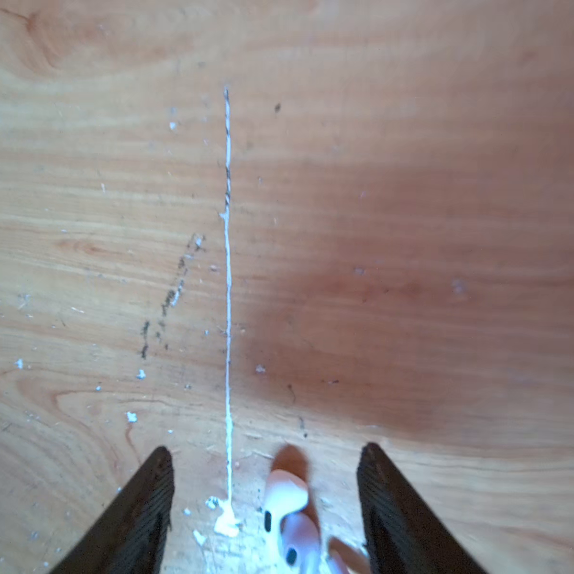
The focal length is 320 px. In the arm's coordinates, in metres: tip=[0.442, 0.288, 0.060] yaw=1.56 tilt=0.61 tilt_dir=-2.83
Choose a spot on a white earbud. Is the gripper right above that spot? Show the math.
White earbud: at (285, 489)
Going straight down, the gripper lands at: (284, 418)
Error right in the picture ≈ 0.002 m
Error up in the picture ≈ -0.022 m
Picture right, in the arm's axes = (cos(yaw), sin(yaw)) = (cos(1.56), sin(1.56)) = (0.011, 1.000)
Picture up, in the arm's axes = (-sin(yaw), cos(yaw)) = (-1.000, 0.011)
Move = error right × picture right + error up × picture up = 0.002 × (0.011, 1.000) + (-0.022) × (-1.000, 0.011) = (0.022, 0.002) m
New position = tip + move = (0.442, 0.288) + (0.022, 0.002) = (0.464, 0.290) m
Distance to move = √(0.022² + 0.002²) = 0.022 m
Lined up (within 0.02 m)? 0.022 ≥ 0.02, so no
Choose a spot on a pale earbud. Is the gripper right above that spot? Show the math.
Pale earbud: at (301, 548)
Going straight down, the gripper lands at: (284, 418)
Error right in the picture ≈ 0.008 m
Error up in the picture ≈ -0.039 m
Picture right, in the arm's axes = (cos(yaw), sin(yaw)) = (cos(1.56), sin(1.56)) = (0.011, 1.000)
Picture up, in the arm's axes = (-sin(yaw), cos(yaw)) = (-1.000, 0.011)
Move = error right × picture right + error up × picture up = 0.008 × (0.011, 1.000) + (-0.039) × (-1.000, 0.011) = (0.039, 0.008) m
New position = tip + move = (0.442, 0.288) + (0.039, 0.008) = (0.481, 0.296) m
Distance to move = √(0.039² + 0.008²) = 0.040 m
Lined up (within 0.02 m)? 0.040 ≥ 0.02, so no
